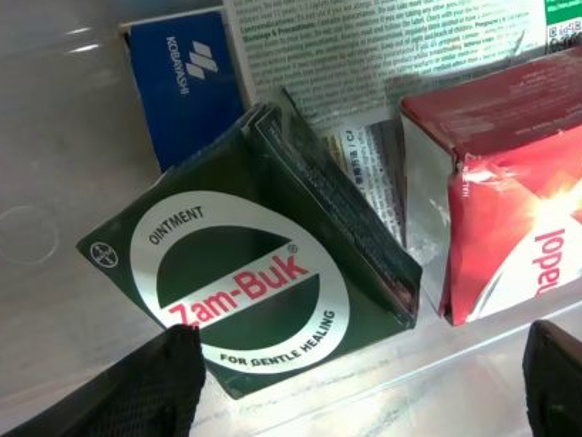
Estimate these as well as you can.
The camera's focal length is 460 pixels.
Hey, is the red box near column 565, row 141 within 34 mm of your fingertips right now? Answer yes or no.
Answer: No.
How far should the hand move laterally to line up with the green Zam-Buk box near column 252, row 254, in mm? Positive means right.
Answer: -21
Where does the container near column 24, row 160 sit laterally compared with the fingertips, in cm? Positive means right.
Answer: -11.2
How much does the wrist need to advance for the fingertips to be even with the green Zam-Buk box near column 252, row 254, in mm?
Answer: 15
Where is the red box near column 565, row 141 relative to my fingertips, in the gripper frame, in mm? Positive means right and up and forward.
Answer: (51, 34, 30)
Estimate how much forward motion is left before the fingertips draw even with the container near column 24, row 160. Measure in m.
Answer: 0.075
